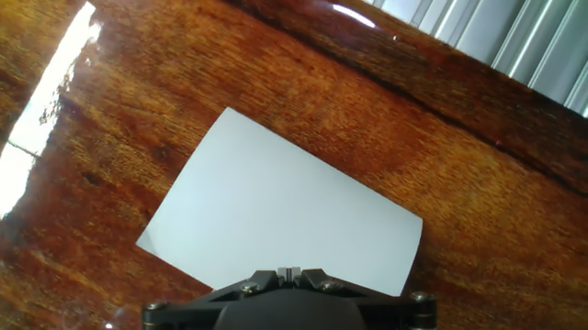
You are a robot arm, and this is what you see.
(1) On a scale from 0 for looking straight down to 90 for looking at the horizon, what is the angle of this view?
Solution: 1°
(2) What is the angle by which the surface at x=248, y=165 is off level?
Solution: 30°
